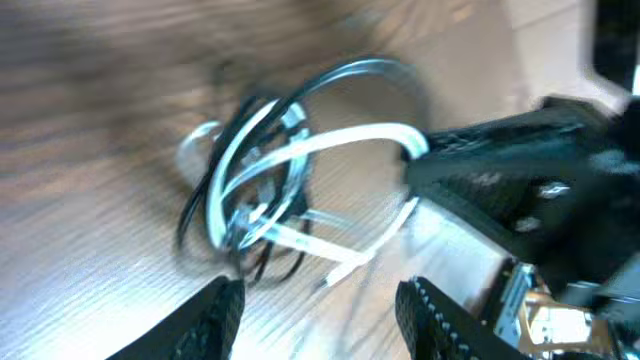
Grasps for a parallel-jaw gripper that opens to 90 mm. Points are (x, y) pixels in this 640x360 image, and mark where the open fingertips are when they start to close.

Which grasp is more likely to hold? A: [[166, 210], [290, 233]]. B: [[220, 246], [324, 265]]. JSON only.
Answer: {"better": "A", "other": "finger_hits_object"}

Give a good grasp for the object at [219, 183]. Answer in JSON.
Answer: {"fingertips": [[199, 147], [304, 186]]}

